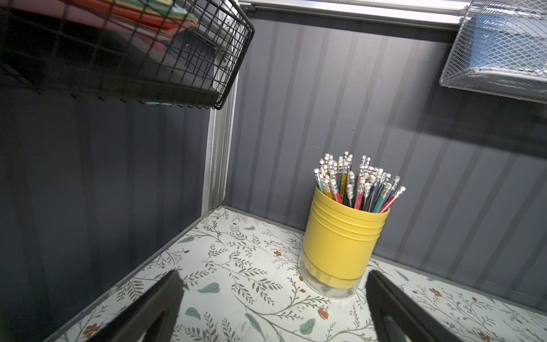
Prompt: What distance is the spot at pixel (292, 136) from the camera at? Answer in a sentence.
Response: The spot at pixel (292, 136) appears at a camera distance of 45.2 centimeters.

Prompt: i need the depth for the spot at pixel (337, 88)
Answer in a sentence.
Response: The estimated depth of the spot at pixel (337, 88) from the camera is 40.8 centimeters.

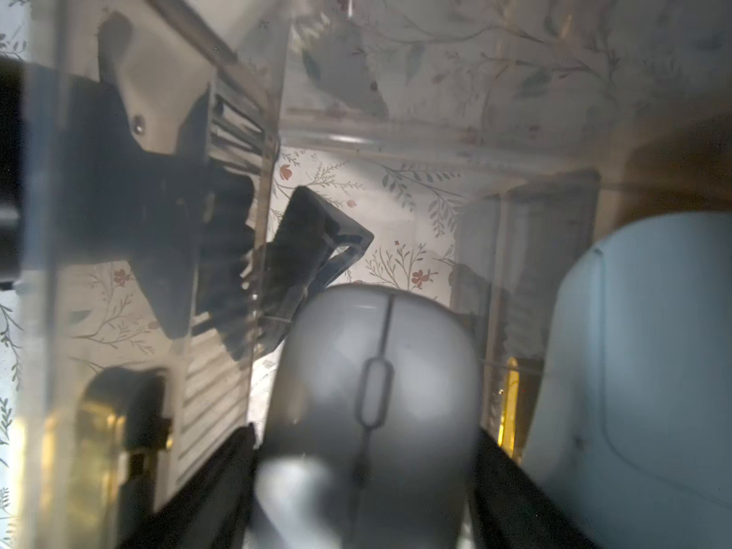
Prompt: What distance is the spot at pixel (444, 201) from the camera at? Answer in a sentence.
Response: The spot at pixel (444, 201) appears at a camera distance of 24.6 centimeters.

Prompt: i need the depth for the spot at pixel (549, 505)
Answer in a sentence.
Response: The estimated depth of the spot at pixel (549, 505) from the camera is 6.7 centimeters.

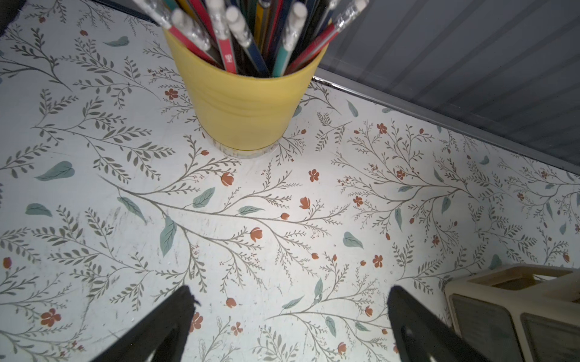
Prompt: What distance is the spot at pixel (340, 336) from the camera at? Answer in a sentence.
Response: The spot at pixel (340, 336) appears at a camera distance of 24.8 centimeters.

Prompt: i need the depth for the spot at pixel (435, 238)
Answer in a sentence.
Response: The estimated depth of the spot at pixel (435, 238) from the camera is 31.2 centimeters.

